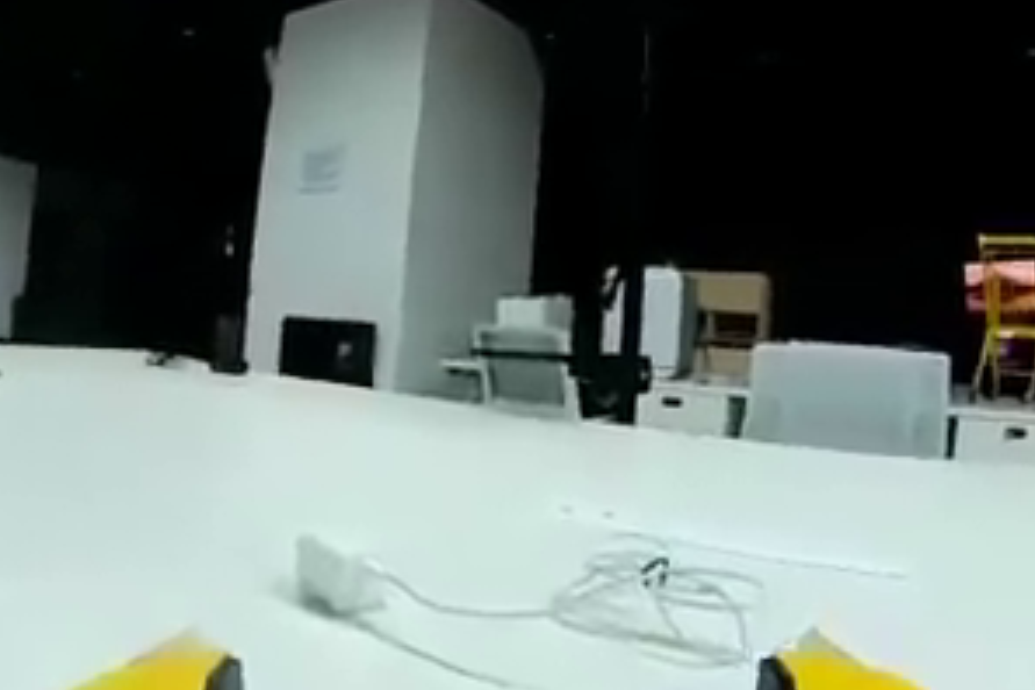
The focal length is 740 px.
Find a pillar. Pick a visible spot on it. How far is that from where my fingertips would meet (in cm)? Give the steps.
Where the fingertips would meet: at (557, 604), depth ≈ 12.8 cm
Pillar: at (395, 175), depth ≈ 315.3 cm
Forward = object depth − fingertip depth = 315.3 − 12.8 = 302.5 cm
Right of the fingertips ≈ -44.8 cm
Down from the fingertips ≈ -60.8 cm
Total distance = √(forward² + right² + down²) = √(302.5² + (-44.8)² + (-60.8)²) = 311.8 cm
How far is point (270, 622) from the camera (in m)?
0.312
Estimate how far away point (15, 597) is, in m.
0.273
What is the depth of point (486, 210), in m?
3.568
